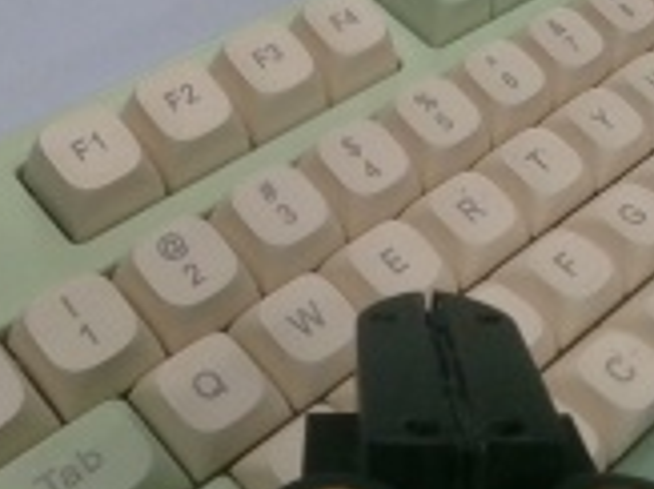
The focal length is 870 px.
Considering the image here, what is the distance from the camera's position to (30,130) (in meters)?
0.160

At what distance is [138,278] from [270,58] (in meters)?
0.052

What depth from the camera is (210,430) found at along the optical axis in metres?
0.123

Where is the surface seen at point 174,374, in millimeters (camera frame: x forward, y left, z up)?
(128, 22, -19)

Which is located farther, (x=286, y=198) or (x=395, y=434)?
(x=286, y=198)

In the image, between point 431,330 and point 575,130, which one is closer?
point 431,330

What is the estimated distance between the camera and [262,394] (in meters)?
0.128

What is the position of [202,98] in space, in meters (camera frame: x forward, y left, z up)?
(0.156, 0.022, 0.025)

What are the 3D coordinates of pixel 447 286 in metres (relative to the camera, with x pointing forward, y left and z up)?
(0.147, -0.020, -0.007)

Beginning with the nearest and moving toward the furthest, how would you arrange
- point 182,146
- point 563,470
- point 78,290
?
1. point 563,470
2. point 78,290
3. point 182,146

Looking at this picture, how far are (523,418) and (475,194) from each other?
0.274 ft

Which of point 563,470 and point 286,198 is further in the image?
point 286,198

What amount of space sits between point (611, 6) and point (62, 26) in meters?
0.132

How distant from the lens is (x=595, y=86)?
0.183 m

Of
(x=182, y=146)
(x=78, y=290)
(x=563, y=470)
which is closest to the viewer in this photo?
(x=563, y=470)

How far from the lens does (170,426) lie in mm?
125

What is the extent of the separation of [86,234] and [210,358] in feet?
0.110

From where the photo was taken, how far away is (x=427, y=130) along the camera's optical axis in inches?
6.33

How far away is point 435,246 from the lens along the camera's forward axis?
0.152 meters

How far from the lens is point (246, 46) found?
0.164m

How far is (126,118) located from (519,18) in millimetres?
90

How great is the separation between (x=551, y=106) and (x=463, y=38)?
0.97 inches

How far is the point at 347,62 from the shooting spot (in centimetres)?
17.0
